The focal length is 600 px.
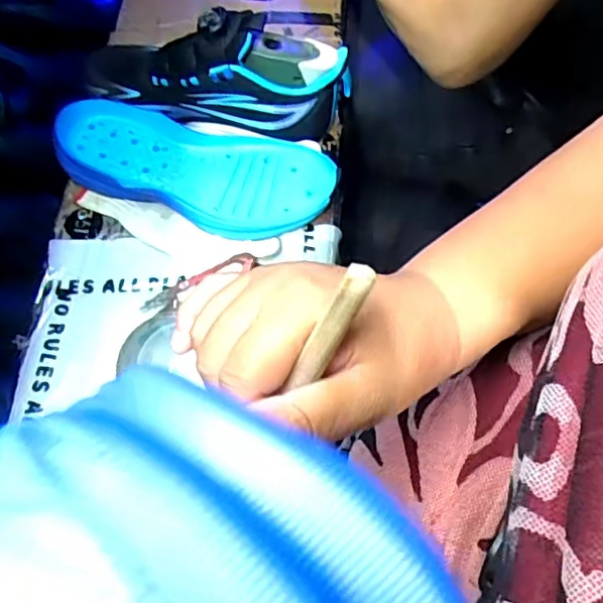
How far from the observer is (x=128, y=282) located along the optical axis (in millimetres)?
522

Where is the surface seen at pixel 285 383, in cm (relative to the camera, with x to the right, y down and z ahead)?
(-0.6, 3.1, 22.6)

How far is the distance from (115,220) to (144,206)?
2.9 cm

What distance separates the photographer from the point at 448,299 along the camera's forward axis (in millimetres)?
265

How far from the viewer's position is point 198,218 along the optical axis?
51.6 centimetres

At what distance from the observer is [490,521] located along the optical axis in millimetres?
256

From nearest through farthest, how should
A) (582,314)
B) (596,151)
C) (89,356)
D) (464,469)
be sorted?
(582,314) → (464,469) → (596,151) → (89,356)

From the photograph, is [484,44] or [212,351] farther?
[484,44]

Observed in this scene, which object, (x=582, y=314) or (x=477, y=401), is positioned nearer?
(x=582, y=314)

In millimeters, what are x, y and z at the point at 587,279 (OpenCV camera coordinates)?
(113, -9, 237)

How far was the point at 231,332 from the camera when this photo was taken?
9.33 inches

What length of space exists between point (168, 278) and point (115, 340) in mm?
69

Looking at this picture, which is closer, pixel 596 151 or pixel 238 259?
pixel 596 151

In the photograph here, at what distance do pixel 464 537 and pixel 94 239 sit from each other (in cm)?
40.7

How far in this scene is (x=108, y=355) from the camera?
0.497m

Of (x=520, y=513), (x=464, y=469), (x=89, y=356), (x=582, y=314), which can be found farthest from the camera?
(x=89, y=356)

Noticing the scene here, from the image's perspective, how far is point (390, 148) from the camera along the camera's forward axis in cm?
69.7

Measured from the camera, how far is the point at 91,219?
54.4 centimetres

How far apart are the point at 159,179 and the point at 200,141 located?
0.051m

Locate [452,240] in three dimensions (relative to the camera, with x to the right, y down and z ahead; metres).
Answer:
(0.075, -0.030, 0.298)

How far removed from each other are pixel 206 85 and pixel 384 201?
0.226 metres

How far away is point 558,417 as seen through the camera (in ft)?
0.683

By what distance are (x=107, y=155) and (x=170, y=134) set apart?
0.059 metres
